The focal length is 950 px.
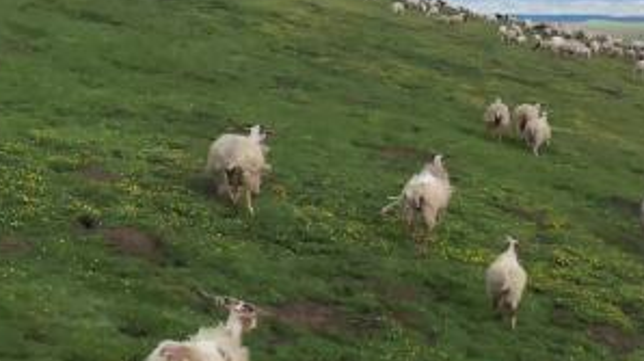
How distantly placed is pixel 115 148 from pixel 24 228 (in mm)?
8445

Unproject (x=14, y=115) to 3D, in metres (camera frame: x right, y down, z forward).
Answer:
(-10.71, -2.24, 32.13)

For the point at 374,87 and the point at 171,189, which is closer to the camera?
the point at 171,189

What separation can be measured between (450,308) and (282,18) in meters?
46.7

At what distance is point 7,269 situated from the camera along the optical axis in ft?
65.6

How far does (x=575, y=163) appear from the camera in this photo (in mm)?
43674

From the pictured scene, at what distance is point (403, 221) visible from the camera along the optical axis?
29.5m

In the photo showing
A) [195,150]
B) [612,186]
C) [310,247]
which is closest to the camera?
[310,247]

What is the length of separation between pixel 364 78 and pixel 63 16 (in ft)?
56.1

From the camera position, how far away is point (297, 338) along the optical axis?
20.4m

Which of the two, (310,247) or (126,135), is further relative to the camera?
(126,135)

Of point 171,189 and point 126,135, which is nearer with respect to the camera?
point 171,189

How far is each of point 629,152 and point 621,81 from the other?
2953 cm

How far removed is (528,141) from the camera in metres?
45.3

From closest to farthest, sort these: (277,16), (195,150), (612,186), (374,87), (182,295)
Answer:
(182,295), (195,150), (612,186), (374,87), (277,16)

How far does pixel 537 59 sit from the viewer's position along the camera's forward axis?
78504mm

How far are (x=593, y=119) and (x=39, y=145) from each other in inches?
1445

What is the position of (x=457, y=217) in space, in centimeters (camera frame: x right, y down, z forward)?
(428, 116, 3128)

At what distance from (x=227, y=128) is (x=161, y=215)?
11655 millimetres

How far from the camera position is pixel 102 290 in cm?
2031

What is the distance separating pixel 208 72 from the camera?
46.8 metres

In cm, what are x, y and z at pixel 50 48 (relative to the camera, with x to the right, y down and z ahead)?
(-1269, -617, 4329)

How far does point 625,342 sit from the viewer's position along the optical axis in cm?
2447
